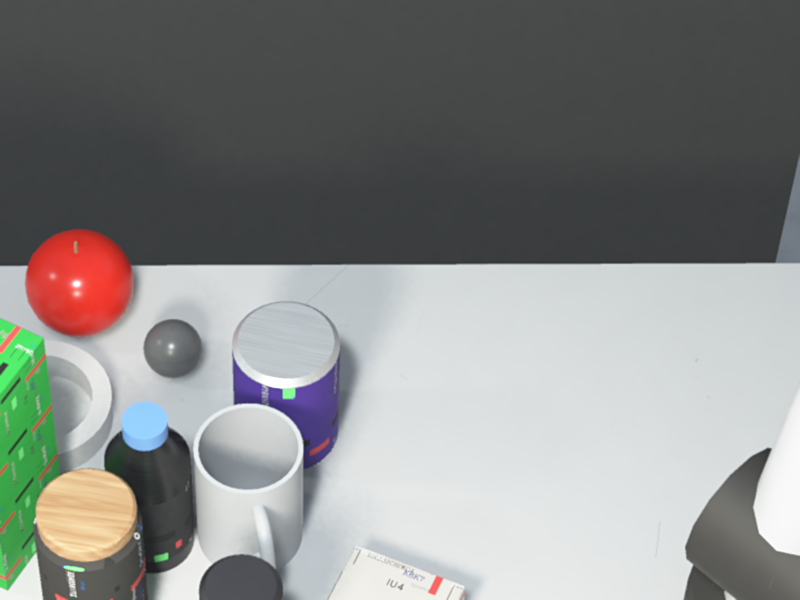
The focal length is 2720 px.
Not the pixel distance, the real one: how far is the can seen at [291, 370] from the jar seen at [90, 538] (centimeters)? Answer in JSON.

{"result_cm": 21}

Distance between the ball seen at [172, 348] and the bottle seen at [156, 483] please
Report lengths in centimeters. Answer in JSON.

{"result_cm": 17}

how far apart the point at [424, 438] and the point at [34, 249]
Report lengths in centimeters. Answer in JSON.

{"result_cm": 60}

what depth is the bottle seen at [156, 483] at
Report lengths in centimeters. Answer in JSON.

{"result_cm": 179}

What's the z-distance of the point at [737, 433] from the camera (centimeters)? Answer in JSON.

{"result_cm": 196}

